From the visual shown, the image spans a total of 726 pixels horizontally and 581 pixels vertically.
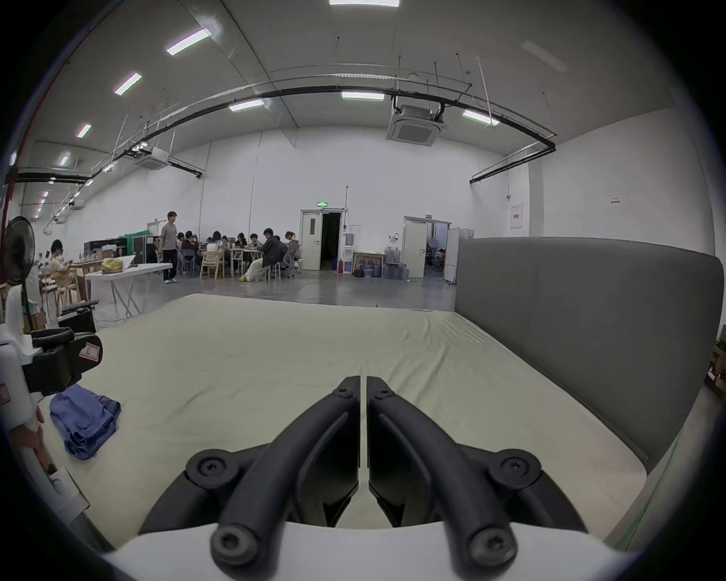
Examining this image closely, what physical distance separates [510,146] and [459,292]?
27.603ft

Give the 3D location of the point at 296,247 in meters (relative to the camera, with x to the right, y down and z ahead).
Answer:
(-1.769, -1.160, 5.507)

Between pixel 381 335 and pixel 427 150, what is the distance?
8.07m

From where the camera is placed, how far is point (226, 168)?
249.77 inches

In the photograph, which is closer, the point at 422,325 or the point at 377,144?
the point at 422,325

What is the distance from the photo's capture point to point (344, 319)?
3.697ft

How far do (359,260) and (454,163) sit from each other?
17.077 ft

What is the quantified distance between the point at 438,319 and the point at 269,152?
8307 mm

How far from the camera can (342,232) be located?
23.385 ft

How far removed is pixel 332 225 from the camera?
744.3 cm

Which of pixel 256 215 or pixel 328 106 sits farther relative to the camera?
pixel 256 215

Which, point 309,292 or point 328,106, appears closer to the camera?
point 309,292

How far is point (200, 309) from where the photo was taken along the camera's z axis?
103.7cm

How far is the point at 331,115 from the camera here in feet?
18.22

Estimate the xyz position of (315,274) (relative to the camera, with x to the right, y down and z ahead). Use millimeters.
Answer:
(-1419, -489, 6396)

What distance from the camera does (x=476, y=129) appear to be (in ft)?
17.13

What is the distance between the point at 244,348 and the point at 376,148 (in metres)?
7.89

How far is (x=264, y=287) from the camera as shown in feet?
13.88

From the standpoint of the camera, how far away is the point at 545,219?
574.5cm

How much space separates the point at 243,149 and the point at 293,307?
8490mm

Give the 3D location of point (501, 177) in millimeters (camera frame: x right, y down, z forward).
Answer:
(5656, -4610, 6779)

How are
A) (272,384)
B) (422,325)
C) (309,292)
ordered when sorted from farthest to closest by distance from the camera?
(309,292) → (422,325) → (272,384)

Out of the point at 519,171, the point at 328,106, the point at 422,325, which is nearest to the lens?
the point at 422,325
